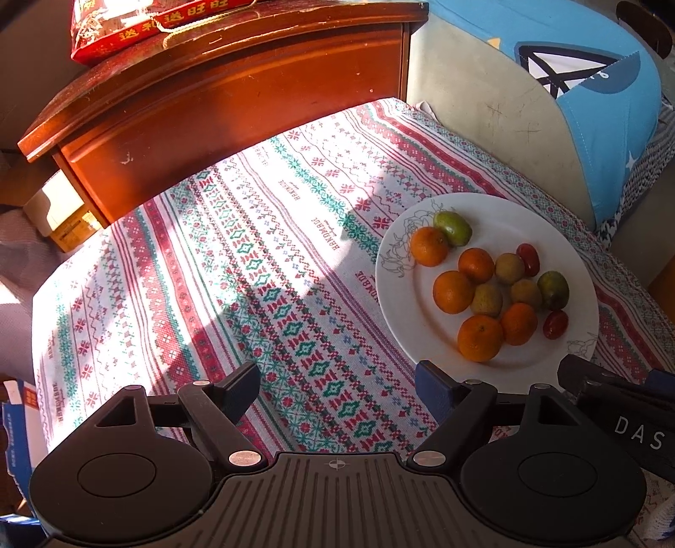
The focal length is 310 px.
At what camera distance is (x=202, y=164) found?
1.042 ft

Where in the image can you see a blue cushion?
[591,84]

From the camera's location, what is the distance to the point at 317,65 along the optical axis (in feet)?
0.96

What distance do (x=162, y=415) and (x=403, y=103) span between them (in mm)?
451

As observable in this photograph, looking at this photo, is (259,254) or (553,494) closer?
(553,494)

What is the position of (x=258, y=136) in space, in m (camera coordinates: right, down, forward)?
(-0.094, -0.183, 0.332)

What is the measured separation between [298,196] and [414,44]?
11.32 inches

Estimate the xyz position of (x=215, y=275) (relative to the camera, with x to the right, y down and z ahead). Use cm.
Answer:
(-10.5, -1.3, 25.4)

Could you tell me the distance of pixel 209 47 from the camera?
207 mm

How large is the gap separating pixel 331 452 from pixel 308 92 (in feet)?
1.20

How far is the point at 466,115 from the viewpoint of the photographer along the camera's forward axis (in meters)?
0.33

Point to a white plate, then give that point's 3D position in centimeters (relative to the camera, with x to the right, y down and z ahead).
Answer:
(498,207), at (15.6, -8.2, 27.2)

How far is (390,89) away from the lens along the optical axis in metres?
0.37

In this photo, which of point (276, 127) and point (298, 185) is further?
point (276, 127)

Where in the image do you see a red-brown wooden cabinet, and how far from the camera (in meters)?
(236, 97), 0.277 meters

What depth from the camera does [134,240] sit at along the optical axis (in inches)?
11.07

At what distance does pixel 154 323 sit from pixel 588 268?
403 millimetres

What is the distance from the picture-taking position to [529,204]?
27.5 centimetres

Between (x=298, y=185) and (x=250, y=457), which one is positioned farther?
(x=298, y=185)

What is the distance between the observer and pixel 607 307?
21.2 cm

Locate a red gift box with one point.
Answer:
(139, 25)
